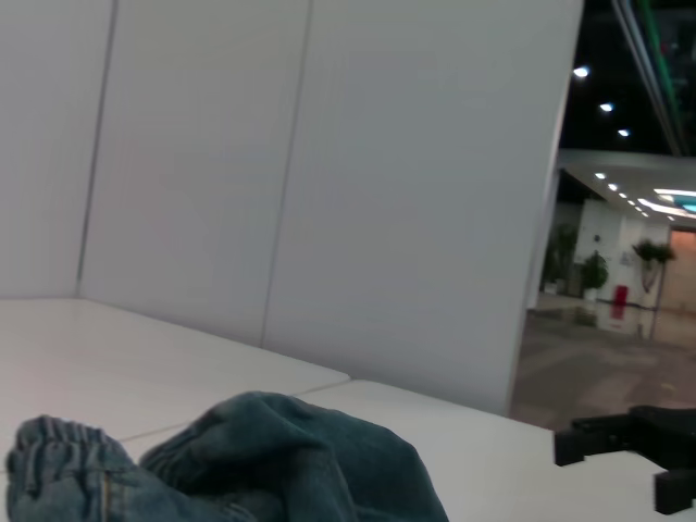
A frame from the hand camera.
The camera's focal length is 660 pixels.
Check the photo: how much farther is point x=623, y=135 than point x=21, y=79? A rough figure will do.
Point x=623, y=135 is 386 centimetres farther back.
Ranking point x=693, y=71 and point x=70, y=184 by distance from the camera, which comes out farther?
Point x=693, y=71 is the more distant one.
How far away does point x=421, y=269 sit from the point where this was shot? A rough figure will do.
Close to 93 centimetres.
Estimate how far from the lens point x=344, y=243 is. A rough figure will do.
Roughly 98 centimetres.
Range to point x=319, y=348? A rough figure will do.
Approximately 99 centimetres.
